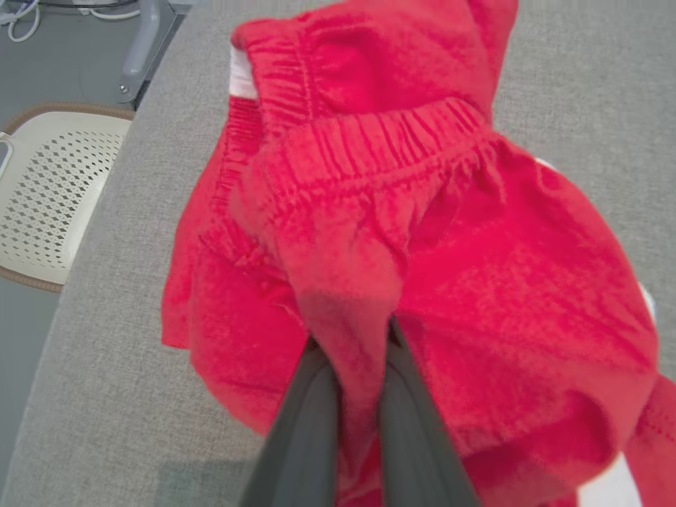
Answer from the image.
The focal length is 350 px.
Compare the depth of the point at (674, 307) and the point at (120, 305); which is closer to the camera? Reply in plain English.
In this photo, of the point at (674, 307) and the point at (120, 305), the one closer to the camera is the point at (674, 307).
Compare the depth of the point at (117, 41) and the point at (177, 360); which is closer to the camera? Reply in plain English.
In this photo, of the point at (117, 41) and the point at (177, 360), the one closer to the camera is the point at (177, 360).
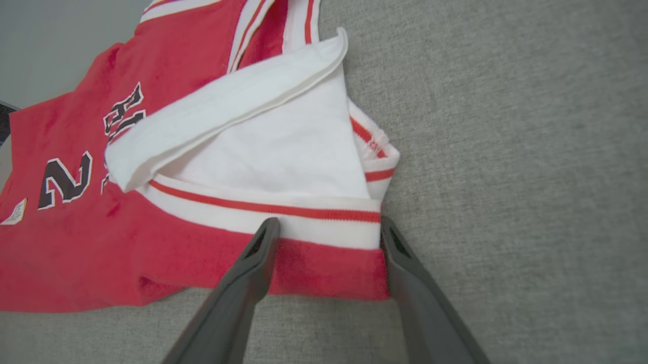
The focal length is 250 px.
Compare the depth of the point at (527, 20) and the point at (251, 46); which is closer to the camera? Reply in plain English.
In this photo, of the point at (527, 20) and the point at (251, 46), the one closer to the camera is the point at (527, 20).
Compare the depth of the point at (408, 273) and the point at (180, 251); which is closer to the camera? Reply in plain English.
In this photo, of the point at (408, 273) and the point at (180, 251), the one closer to the camera is the point at (408, 273).
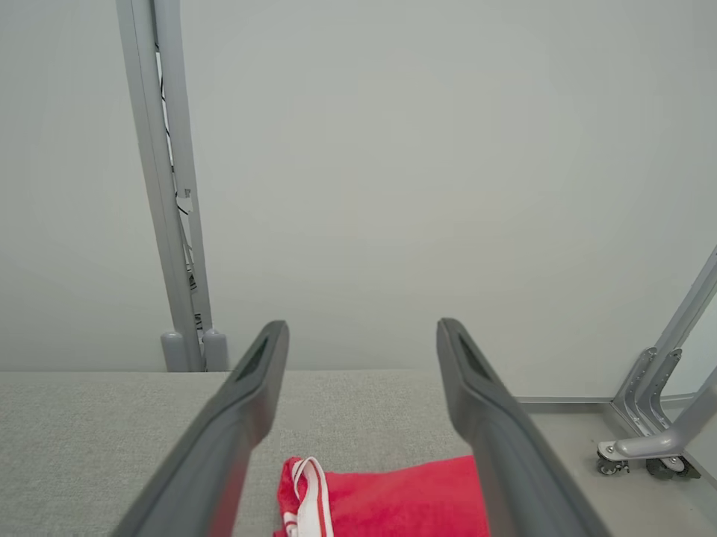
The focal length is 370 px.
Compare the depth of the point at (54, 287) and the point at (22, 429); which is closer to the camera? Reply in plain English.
In this photo, of the point at (54, 287) and the point at (22, 429), the one closer to the camera is the point at (22, 429).
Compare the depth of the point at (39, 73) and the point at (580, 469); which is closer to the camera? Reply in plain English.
In this photo, of the point at (39, 73) and the point at (580, 469), the one closer to the camera is the point at (39, 73).
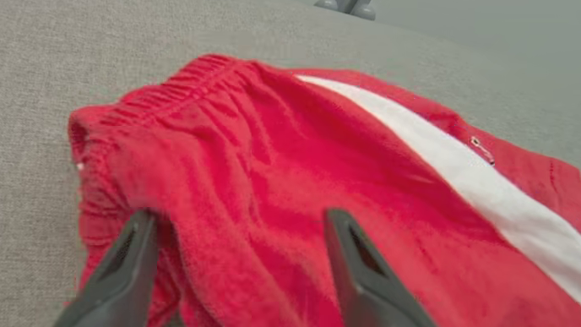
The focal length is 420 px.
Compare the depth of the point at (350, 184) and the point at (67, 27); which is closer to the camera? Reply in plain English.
In this photo, of the point at (350, 184) and the point at (67, 27), the one closer to the camera is the point at (350, 184).
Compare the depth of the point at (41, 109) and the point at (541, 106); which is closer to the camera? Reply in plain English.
In this photo, of the point at (41, 109) and the point at (541, 106), the one closer to the camera is the point at (41, 109).
